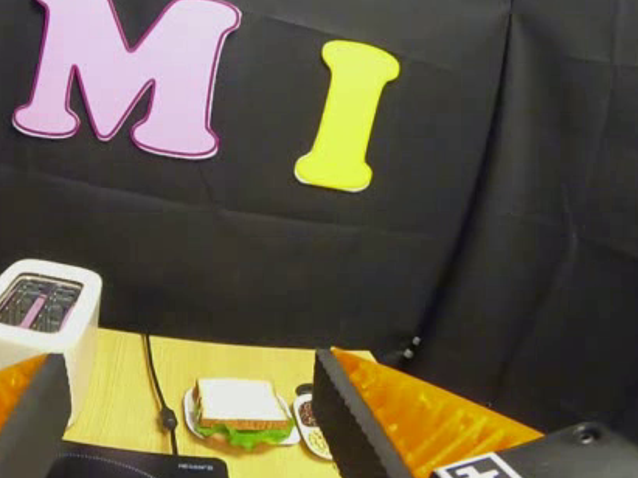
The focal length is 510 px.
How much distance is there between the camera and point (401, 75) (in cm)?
93.1

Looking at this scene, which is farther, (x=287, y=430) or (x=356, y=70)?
(x=356, y=70)

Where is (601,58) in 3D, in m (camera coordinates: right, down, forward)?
(0.628, -0.374, 0.885)

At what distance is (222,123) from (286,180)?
0.168 meters

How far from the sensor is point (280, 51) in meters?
0.819

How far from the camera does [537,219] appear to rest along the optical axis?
101.8cm

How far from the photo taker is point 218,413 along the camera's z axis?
0.551 m

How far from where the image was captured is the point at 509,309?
3.447 ft

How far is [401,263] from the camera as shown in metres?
1.077

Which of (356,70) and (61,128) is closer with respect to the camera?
(61,128)

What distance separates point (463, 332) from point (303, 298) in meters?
0.401

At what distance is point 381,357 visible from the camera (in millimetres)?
1163

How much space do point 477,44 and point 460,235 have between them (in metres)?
0.474

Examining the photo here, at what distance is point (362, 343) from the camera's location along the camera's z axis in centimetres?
112.1

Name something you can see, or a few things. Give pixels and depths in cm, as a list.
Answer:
- plate (191, 416): 58.1 cm

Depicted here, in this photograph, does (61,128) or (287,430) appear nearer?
(287,430)

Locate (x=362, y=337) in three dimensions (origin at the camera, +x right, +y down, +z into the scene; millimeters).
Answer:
(105, 252, 1114)

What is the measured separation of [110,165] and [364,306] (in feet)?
2.028
